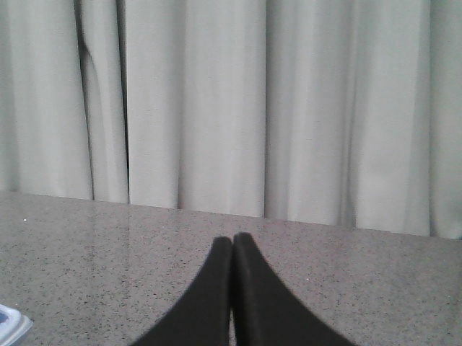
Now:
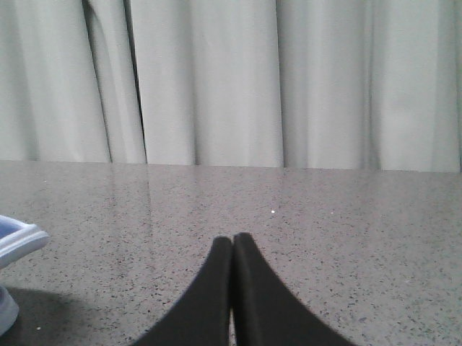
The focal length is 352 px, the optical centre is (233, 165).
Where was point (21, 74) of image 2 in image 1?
[9, 106]
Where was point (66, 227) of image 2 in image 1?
[43, 281]
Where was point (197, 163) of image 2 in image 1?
[180, 208]
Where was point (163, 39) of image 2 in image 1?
[156, 87]
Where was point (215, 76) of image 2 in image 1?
[203, 125]
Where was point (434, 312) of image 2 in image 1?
out of view
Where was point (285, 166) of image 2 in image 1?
[266, 217]
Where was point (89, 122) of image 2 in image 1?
[75, 159]
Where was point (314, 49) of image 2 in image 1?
[299, 110]
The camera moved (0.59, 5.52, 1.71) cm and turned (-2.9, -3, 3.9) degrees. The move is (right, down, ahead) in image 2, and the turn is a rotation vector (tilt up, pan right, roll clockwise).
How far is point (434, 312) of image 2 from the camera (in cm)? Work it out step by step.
Same point in image 1: out of view, so can't triangulate
Depth ≈ 26.3 cm
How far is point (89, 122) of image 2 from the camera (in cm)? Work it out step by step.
Same point in image 1: (75, 159)
Lens distortion: small
Without the rotation = (75, 159) rotated by (2.9, 3, -3.9) degrees = (96, 151)
Shift in y = 151 − 122 = 29 px
Pixels from centre = 151 − 165 = -14 px
Depth = (focal length × move down − pixels from centre × move ahead) ÷ shift = (352 × 5.52 − (-14) × 1.71) ÷ 29 = (1943.04 − (-23.94)) ÷ 29 = 1966.98 ÷ 29 = 67.8 cm
